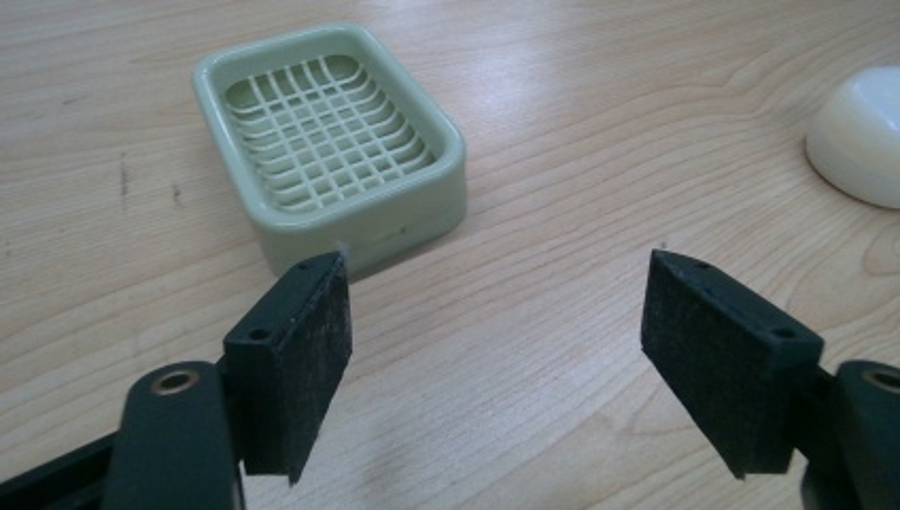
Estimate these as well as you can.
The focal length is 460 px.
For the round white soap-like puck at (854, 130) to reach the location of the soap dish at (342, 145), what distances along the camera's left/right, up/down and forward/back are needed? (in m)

0.218 meters to the left, then 0.005 meters down, then 0.007 meters forward

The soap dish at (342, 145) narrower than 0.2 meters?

yep

